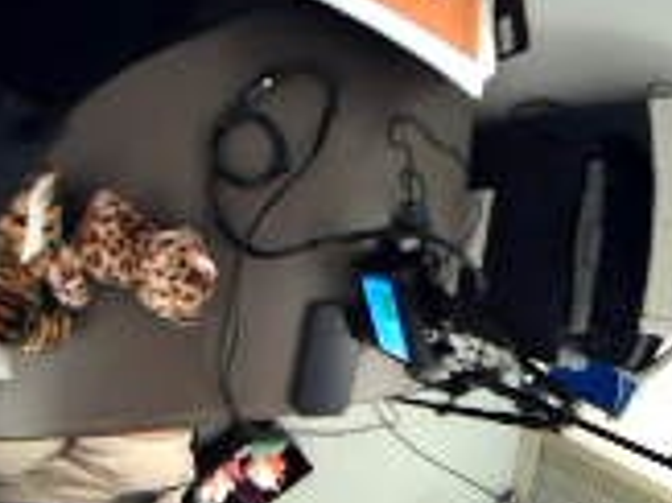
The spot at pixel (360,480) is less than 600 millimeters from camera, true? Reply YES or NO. NO
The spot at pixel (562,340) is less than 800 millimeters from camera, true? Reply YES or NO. YES
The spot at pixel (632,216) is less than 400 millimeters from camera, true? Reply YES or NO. NO
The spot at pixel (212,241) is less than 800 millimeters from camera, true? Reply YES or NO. YES
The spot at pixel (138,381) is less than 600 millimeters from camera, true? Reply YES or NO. YES
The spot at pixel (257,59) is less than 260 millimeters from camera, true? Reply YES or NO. NO
